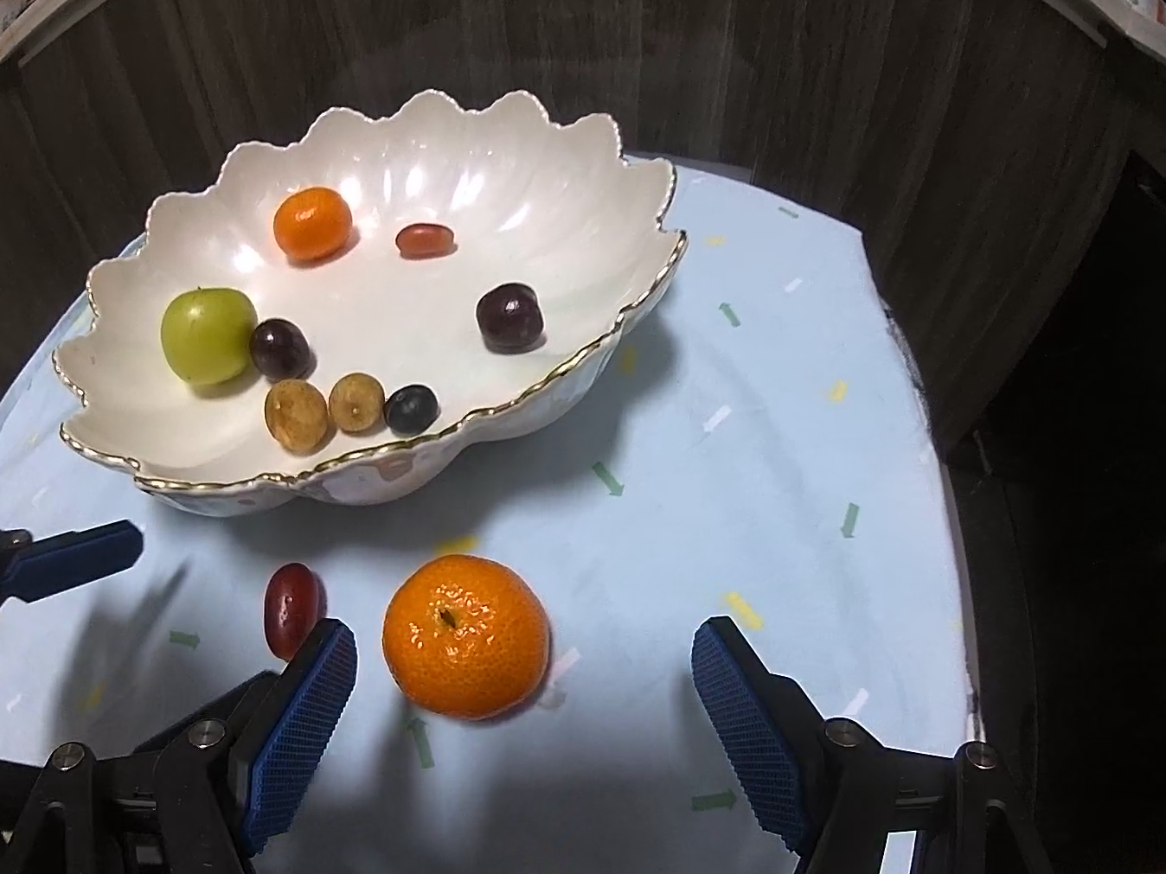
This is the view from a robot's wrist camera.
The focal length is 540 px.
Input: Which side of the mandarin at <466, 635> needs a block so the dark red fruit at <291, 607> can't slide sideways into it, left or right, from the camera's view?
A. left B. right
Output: A
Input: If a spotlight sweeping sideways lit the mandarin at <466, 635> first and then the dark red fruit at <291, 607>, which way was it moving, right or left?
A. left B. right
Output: A
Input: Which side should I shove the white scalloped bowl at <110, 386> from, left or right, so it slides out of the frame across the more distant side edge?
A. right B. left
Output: B
